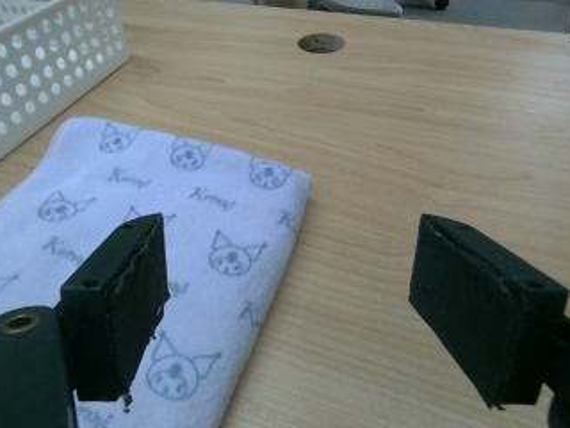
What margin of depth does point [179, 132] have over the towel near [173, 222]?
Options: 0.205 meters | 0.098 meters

0.098 meters

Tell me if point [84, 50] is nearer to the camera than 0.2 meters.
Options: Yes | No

No

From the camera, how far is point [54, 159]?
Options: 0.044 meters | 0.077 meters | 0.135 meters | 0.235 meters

0.235 meters

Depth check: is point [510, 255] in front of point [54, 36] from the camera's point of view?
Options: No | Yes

Yes

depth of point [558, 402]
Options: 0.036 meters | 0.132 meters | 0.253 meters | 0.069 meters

0.069 meters

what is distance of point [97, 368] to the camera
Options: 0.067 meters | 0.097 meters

0.067 meters

